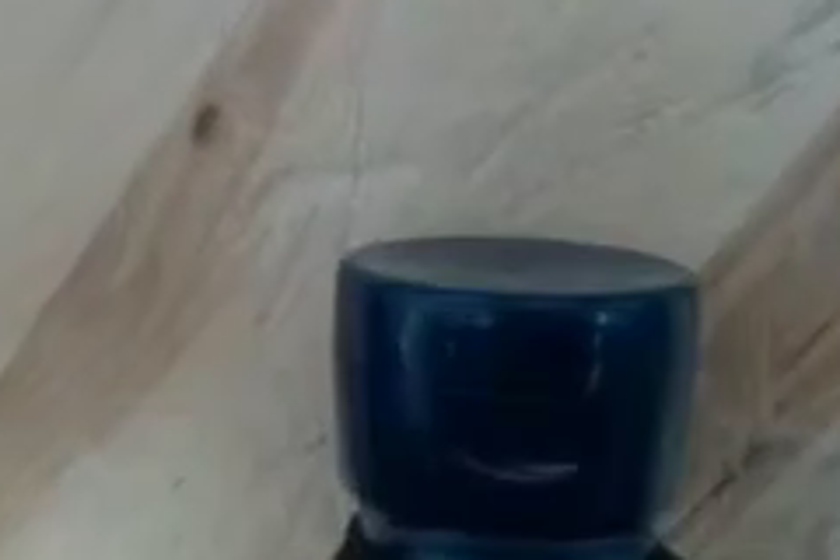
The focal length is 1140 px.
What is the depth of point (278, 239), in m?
0.100
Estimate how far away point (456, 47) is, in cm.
9.3
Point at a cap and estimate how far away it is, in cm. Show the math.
Pixel: (509, 334)
Opposite edges: (337, 388), (687, 388)
Size in pixels = 687 - 337 = 350 px
Actual size ≈ 2.5 cm
Depth = focal length * actual size / size in pixels = 1140 * 2.5 / 350 = 8.1 cm
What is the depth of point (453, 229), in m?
0.097
